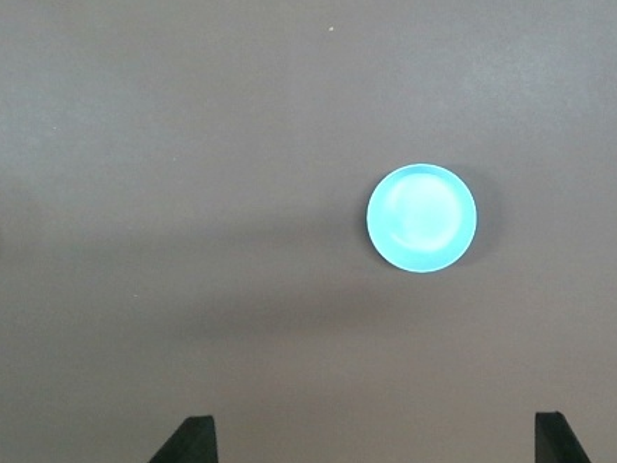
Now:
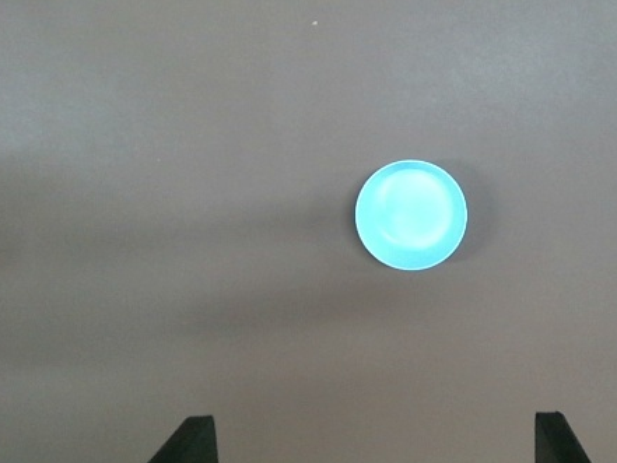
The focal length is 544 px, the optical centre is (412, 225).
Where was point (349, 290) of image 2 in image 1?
[358, 290]
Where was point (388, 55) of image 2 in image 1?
[402, 61]
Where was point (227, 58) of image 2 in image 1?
[245, 60]
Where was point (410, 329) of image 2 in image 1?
[417, 330]
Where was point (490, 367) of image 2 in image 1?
[495, 369]
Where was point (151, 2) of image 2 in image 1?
[172, 4]
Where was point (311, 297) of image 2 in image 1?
[320, 296]
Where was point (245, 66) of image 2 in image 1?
[262, 69]
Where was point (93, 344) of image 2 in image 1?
[103, 339]
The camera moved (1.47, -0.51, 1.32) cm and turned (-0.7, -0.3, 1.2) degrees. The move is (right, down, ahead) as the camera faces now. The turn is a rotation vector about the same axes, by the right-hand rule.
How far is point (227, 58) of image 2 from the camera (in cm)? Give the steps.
Match in image 1: (245, 60)
Lens distortion: small
Corrected for the turn = (245, 60) rotated by (0.7, 0.3, -1.2) degrees = (244, 57)
Disparity in x = 244 − 227 = 17 px
Pixels from centre = 244 − 412 = -168 px
Depth = (focal length × move right − pixels from centre × move ahead) / disparity = (544 × 1.47 − (-168) × 1.32) / 17 = (799.68 − (-221.76)) / 17 = 1021.44 / 17 = 60.1 cm
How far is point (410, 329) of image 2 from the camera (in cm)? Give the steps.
Match in image 1: (417, 330)
Lens distortion: small
Corrected for the turn = (417, 330) rotated by (0.7, 0.3, -1.2) degrees = (422, 323)
Disparity in x = 422 − 410 = 12 px
Pixels from centre = 422 − 412 = 10 px
Depth = (focal length × move right − pixels from centre × move ahead) / disparity = (544 × 1.47 − 10 × 1.32) / 12 = (799.68 − 13.2) / 12 = 786.48 / 12 = 65.5 cm
